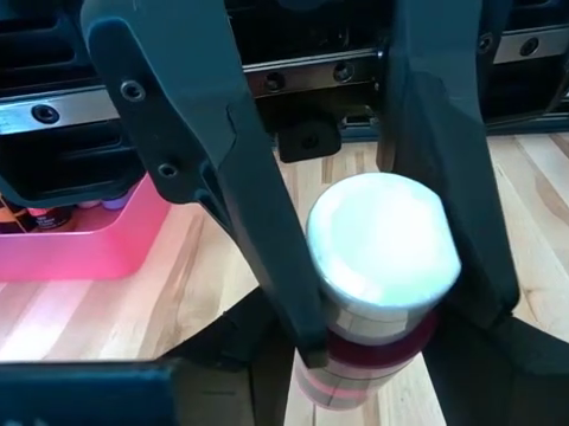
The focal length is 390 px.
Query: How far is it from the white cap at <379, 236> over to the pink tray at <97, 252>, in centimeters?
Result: 34.4 centimeters
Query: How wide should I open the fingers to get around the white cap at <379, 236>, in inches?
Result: 1.0 inches
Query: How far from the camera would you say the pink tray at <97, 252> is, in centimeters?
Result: 33.8 centimeters
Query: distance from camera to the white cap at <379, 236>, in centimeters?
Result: 6.4 centimeters
